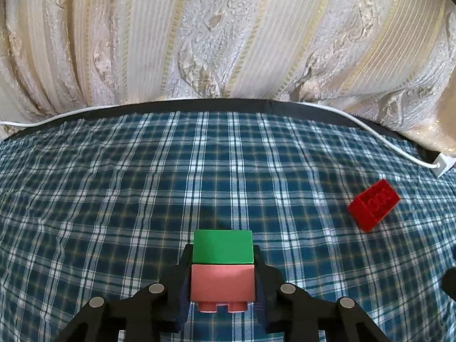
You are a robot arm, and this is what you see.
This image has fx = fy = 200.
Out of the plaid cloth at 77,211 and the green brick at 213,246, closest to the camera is the green brick.
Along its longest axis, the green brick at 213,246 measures 30 millimeters.
